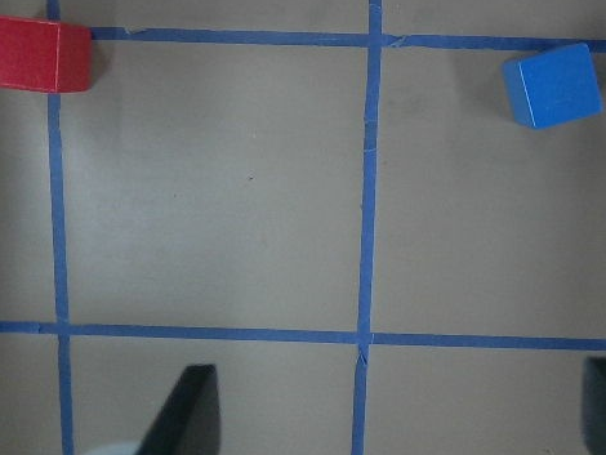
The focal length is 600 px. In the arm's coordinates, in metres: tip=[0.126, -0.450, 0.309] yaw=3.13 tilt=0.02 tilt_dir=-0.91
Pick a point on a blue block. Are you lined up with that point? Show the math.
Blue block: at (551, 84)
Spot straight below the gripper: (375, 202)
Offset right in the picture ≈ 0.122 m
Offset up in the picture ≈ 0.088 m
Picture right, in the arm's axes = (cos(yaw), sin(yaw)) = (cos(3.13), sin(3.13)) = (-1.000, 0.012)
Picture up, in the arm's axes = (-sin(yaw), cos(yaw)) = (-0.012, -1.000)
Move = offset right * picture right + offset up * picture up = 0.122 * (-1.000, 0.012) + 0.088 * (-0.012, -1.000) = (-0.123, -0.087) m
Target = tip + move = (0.126, -0.450) + (-0.123, -0.087) = (0.003, -0.537) m
Distance to move = sqrt((-0.123)^2 + (-0.087)^2) = 0.151 m
Lined up (within 0.02 m)? 0.151 >= 0.02, so no
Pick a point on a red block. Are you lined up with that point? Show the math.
Red block: at (38, 56)
Spot straight below the gripper: (375, 202)
Offset right in the picture ≈ -0.230 m
Offset up in the picture ≈ 0.115 m
Picture right, in the arm's axes = (cos(yaw), sin(yaw)) = (cos(3.13), sin(3.13)) = (-1.000, 0.012)
Picture up, in the arm's axes = (-sin(yaw), cos(yaw)) = (-0.012, -1.000)
Move = offset right * picture right + offset up * picture up = -0.230 * (-1.000, 0.012) + 0.115 * (-0.012, -1.000) = (0.229, -0.118) m
Target = tip + move = (0.126, -0.450) + (0.229, -0.118) = (0.355, -0.568) m
Distance to move = sqrt(0.229^2 + (-0.118)^2) = 0.258 m
Lined up (within 0.02 m)? 0.258 >= 0.02, so no
